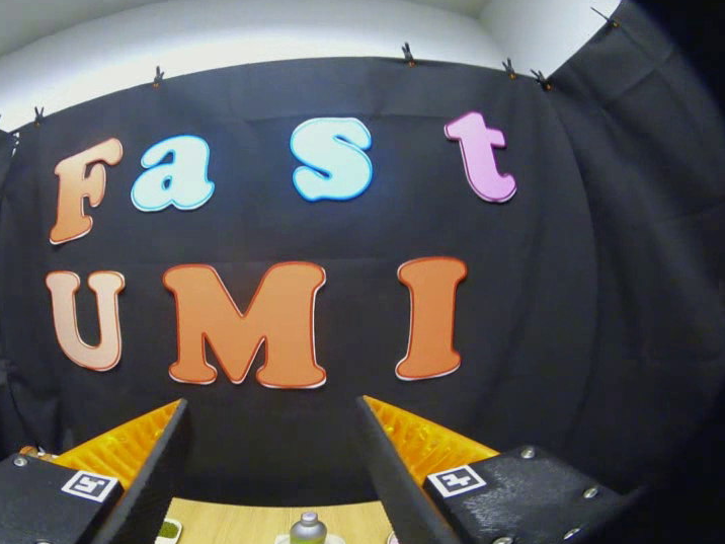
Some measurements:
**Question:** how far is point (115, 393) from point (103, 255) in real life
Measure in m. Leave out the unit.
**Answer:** 0.425

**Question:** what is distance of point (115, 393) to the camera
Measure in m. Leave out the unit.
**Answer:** 0.631

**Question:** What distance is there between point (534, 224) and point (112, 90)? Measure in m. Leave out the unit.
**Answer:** 1.327

